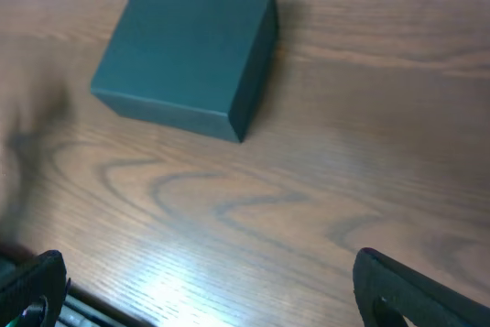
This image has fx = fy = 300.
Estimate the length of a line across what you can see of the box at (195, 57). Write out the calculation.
Real size ~ 21.6 cm
Opposite edges: (111, 38), (267, 74)
Size in pixels = sqrt((267 - 111)**2 + (74 - 38)**2) = 160 px
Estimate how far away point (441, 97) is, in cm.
33.0
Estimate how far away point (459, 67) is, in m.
0.33
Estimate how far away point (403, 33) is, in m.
0.36
